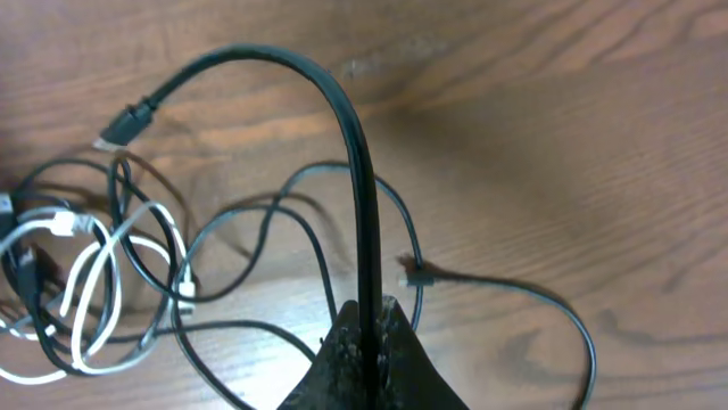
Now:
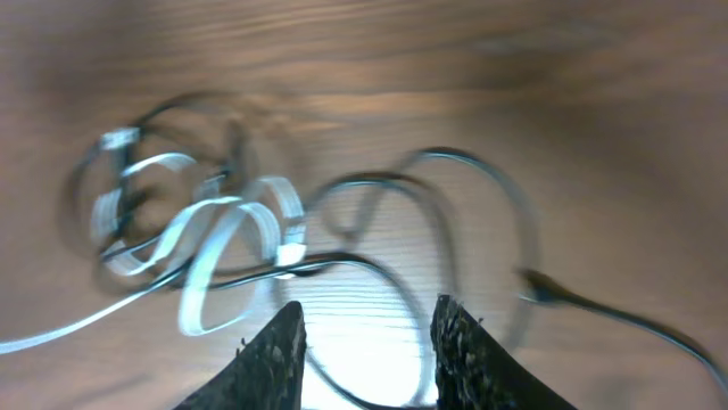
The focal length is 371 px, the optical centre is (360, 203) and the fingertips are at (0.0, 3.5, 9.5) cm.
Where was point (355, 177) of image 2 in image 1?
[244, 203]
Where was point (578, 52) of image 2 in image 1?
[429, 62]
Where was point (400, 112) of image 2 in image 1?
[282, 136]
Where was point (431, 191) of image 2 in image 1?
[314, 205]
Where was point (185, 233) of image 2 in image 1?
[80, 286]
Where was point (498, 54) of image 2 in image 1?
[362, 72]
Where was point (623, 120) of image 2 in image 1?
[474, 115]
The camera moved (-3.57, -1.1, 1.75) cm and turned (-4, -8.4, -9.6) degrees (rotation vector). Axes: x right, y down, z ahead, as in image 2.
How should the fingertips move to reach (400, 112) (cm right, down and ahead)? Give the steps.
Same point in image 1: (282, 136)
Lens distortion: small
Without the rotation = (282, 136) rotated by (4, 8.4, 9.6) degrees = (351, 103)
Parallax in x = 351 - 400 = -49 px
Pixels from centre = 351 - 360 = -9 px
Depth = (focal length * move right - pixels from centre * move ahead) / parallax = (371 * (-3.57) - (-9) * 1.75) / (-49) = (-1324.47 - (-15.75)) / (-49) = -1308.72 / (-49) = 26.7 cm
Right of the camera = (x - centre x) * depth / focal length = (400 - 360) * 26.7 / 371 = 2.9 cm
Down from the camera = (y - centre y) * depth / focal length = (112 - 203) * 26.7 / 371 = -6.5 cm
From the fingertips = (right, down, depth) - fingertips = (2.9, -6.5, 26.7) - (0.0, 3.5, 9.5) = (2.9, -10.0, 17.2) cm
Between the fingers? no
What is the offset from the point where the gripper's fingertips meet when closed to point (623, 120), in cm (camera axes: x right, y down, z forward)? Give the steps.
Same point in image 1: (474, 115)
Lens distortion: small
Without the rotation = (474, 115) rotated by (4, 8.4, 9.6) degrees = (556, 108)
Parallax in x = 556 - 623 = -67 px
Pixels from centre = 556 - 360 = 196 px
Depth = (focal length * move right - pixels from centre * move ahead) / parallax = (371 * (-3.57) - 196 * 1.75) / (-67) = (-1324.47 - 343) / (-67) = -1667.47 / (-67) = 24.9 cm
Right of the camera: about 18.0 cm
Down from the camera: about -5.6 cm
From the fingertips = (right, down, depth) - fingertips = (18.0, -5.6, 24.9) - (0.0, 3.5, 9.5) = (18.0, -9.1, 15.4) cm
Between the fingers? no
